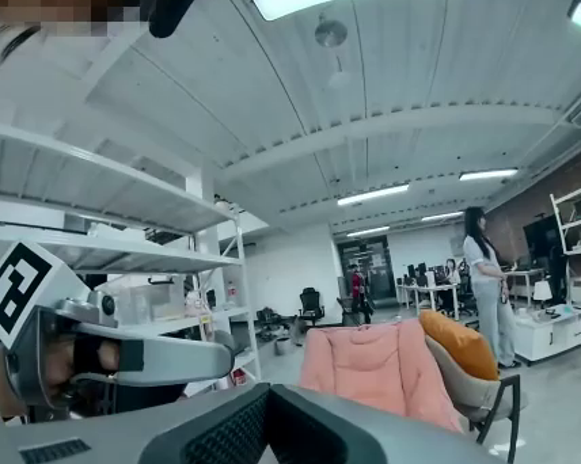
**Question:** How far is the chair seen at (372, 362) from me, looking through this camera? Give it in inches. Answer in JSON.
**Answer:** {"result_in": 34.0}

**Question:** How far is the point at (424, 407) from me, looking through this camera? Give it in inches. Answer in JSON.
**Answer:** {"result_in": 20.3}

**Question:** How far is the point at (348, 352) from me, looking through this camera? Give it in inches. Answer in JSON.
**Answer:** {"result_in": 36.6}

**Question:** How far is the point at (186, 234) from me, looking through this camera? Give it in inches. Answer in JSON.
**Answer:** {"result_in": 77.3}

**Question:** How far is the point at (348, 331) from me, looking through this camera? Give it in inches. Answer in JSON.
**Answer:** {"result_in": 40.2}

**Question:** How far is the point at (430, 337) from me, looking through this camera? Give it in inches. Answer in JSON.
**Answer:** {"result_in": 30.0}

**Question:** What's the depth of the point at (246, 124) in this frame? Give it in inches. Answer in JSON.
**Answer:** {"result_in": 84.9}

